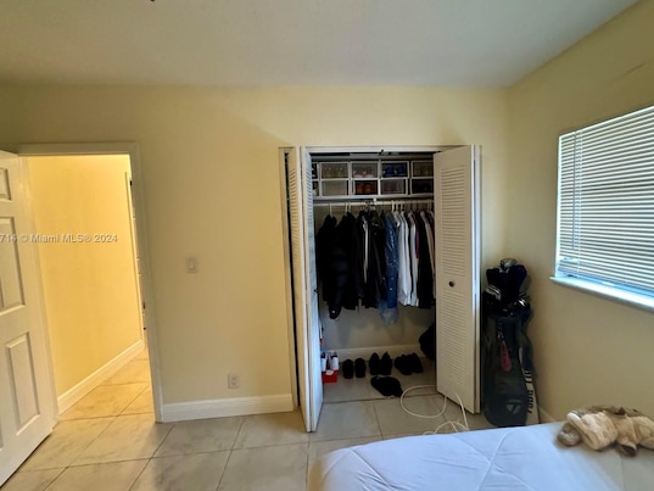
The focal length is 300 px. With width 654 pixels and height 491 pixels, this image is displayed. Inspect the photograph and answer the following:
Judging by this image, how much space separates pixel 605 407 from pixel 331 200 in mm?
2289

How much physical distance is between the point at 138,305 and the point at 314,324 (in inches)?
104

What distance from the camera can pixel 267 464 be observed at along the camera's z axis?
6.23 ft

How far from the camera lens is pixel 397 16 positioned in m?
1.38

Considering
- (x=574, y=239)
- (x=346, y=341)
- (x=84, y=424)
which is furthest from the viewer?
(x=346, y=341)

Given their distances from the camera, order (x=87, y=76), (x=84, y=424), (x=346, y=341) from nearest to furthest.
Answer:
1. (x=87, y=76)
2. (x=84, y=424)
3. (x=346, y=341)

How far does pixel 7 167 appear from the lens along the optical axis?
2.06 metres

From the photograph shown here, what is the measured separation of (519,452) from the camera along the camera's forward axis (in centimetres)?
110

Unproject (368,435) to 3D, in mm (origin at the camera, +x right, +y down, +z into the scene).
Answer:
(290, 1271, 2049)

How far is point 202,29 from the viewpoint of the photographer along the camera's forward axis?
5.00 ft

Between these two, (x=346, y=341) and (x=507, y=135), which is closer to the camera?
(x=507, y=135)

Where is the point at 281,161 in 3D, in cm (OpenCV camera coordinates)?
(-31, -61, 222)

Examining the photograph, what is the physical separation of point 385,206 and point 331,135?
0.95 metres

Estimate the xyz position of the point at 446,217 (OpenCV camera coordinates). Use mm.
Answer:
(909, -212, 2216)

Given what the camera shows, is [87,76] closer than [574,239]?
No

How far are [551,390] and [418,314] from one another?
1.35m

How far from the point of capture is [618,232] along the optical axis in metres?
1.42

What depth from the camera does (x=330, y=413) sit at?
232 cm

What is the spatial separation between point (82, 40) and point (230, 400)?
2.40 metres

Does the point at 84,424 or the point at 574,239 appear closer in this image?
the point at 574,239

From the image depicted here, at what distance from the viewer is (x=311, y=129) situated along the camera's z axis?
2.22m

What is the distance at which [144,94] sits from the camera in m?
2.19

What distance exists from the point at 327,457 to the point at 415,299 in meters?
1.69
